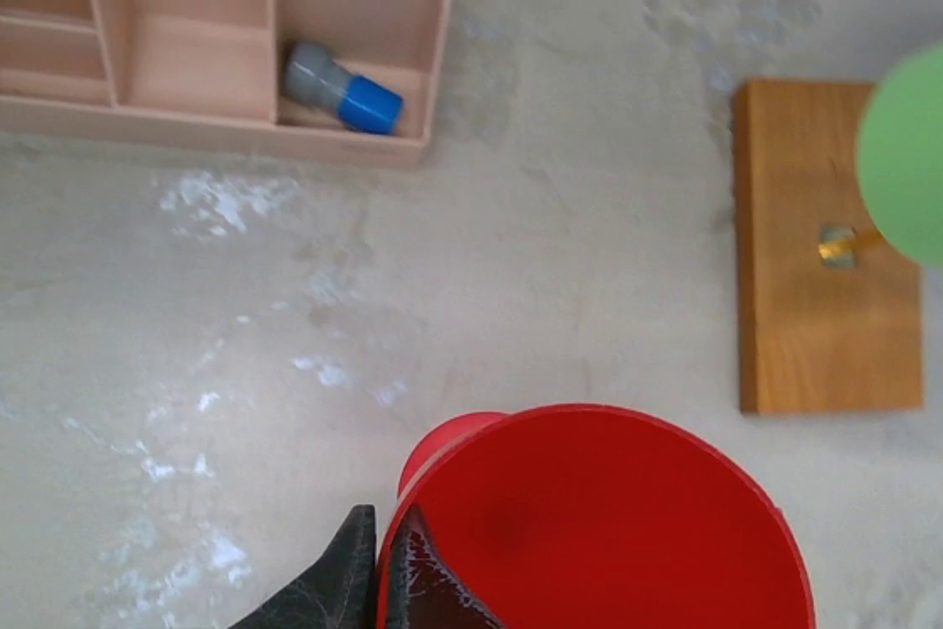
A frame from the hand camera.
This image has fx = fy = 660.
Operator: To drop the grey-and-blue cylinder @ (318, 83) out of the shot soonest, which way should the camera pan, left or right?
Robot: Right
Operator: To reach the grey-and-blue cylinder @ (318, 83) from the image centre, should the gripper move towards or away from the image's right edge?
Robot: Away from
